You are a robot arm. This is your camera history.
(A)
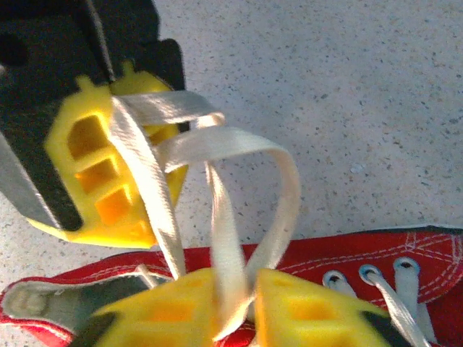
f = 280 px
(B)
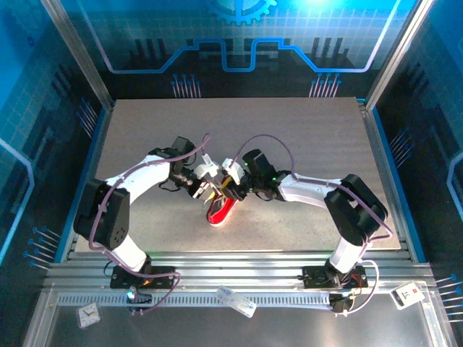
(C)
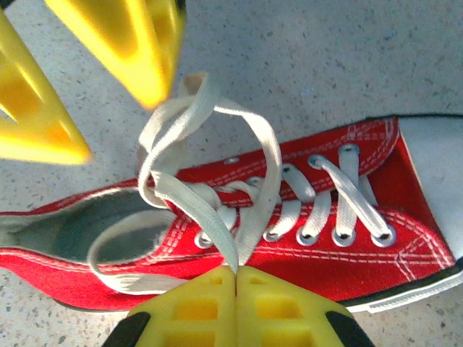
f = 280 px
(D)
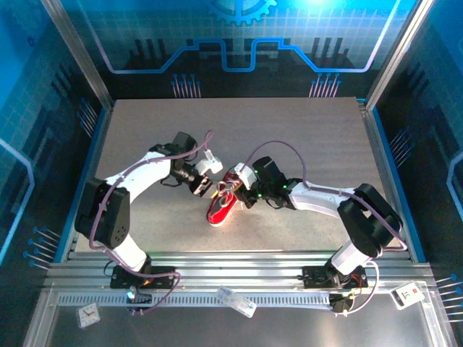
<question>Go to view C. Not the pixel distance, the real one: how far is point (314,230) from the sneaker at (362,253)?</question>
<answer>2.3 centimetres</answer>
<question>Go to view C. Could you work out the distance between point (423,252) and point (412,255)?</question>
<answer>0.4 centimetres</answer>
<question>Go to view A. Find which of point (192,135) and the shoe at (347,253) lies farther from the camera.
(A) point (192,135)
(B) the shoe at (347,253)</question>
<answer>(B) the shoe at (347,253)</answer>
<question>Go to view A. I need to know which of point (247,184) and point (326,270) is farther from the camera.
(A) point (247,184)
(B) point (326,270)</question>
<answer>(A) point (247,184)</answer>
